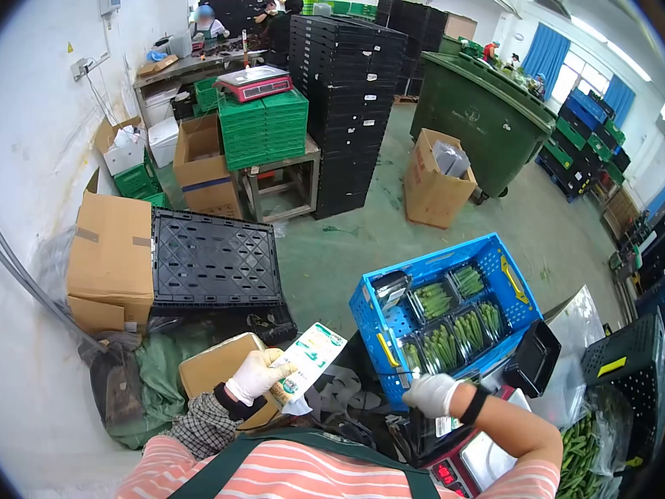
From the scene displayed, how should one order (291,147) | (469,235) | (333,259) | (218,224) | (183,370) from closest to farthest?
(183,370)
(218,224)
(291,147)
(333,259)
(469,235)

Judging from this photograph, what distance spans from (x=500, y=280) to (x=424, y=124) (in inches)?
69.06

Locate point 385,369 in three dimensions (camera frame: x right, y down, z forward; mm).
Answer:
(153, 339, 653)

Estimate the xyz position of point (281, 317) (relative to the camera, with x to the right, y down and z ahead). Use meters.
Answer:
(-0.255, 0.344, 1.238)

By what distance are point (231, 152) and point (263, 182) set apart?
885mm

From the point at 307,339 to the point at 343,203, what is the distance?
1413 mm

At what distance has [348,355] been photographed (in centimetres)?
127.3

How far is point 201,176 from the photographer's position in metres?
1.180

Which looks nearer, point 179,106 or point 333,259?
point 333,259

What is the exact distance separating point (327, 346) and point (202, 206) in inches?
46.85

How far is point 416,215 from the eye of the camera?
1784 millimetres

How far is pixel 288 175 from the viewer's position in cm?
186.5

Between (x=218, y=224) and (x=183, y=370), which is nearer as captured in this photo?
(x=183, y=370)

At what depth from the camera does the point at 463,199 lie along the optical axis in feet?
5.289

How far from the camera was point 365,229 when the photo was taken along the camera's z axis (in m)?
1.792

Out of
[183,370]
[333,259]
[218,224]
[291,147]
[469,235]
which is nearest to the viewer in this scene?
[183,370]

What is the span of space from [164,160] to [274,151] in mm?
1509

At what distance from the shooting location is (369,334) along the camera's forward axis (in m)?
0.734

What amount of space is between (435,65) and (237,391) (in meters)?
2.252

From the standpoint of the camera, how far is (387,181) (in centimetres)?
213.4

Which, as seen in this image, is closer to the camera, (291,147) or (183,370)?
(183,370)

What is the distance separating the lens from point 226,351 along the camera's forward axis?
728 millimetres

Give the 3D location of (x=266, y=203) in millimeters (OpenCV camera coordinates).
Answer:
(-472, -328, 1759)
